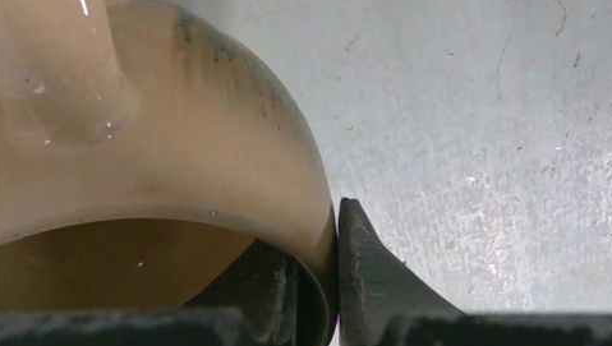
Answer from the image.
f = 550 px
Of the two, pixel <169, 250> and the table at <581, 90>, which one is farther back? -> table at <581, 90>
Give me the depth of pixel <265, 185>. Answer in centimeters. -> 10.1
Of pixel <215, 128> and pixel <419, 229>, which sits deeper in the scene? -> pixel <419, 229>
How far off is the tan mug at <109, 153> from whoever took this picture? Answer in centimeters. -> 8.7
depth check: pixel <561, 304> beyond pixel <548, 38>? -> Yes
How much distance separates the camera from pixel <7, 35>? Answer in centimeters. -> 7.9
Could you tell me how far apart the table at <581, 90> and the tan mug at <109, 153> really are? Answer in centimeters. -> 19.7
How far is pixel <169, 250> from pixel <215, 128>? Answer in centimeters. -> 6.8
